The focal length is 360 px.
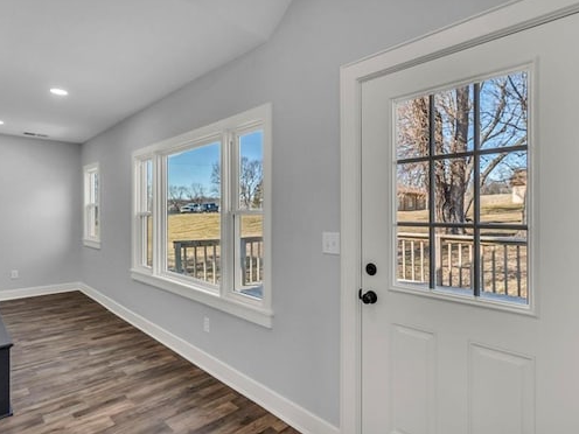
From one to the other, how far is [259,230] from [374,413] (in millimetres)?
1398

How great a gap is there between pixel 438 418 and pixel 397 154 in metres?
1.20

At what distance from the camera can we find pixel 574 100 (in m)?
1.23

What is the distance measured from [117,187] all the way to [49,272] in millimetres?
2327

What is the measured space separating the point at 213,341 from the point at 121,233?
90.2 inches

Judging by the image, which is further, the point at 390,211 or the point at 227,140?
the point at 227,140

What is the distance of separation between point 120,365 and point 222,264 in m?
1.31

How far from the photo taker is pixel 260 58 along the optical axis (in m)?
2.42

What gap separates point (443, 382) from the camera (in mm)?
1577

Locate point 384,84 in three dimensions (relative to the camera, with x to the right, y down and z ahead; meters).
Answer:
(0.46, -0.64, 1.75)

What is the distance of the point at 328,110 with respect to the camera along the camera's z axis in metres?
1.98

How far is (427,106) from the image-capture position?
5.34ft

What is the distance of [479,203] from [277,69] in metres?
1.48

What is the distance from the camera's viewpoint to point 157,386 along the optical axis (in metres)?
2.69

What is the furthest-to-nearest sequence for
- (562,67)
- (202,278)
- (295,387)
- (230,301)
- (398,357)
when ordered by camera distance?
(202,278) > (230,301) > (295,387) > (398,357) > (562,67)

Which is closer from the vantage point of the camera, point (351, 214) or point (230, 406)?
point (351, 214)

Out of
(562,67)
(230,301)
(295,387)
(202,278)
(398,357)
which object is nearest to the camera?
(562,67)

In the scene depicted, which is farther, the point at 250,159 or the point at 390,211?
the point at 250,159

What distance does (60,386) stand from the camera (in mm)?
2686

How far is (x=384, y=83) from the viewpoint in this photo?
175 centimetres

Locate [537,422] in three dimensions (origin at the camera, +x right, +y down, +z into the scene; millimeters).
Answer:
(911, 757, 1334)

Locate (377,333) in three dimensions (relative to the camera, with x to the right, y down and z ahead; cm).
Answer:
(44, 58, 179)

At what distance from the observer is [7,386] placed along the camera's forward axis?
232cm
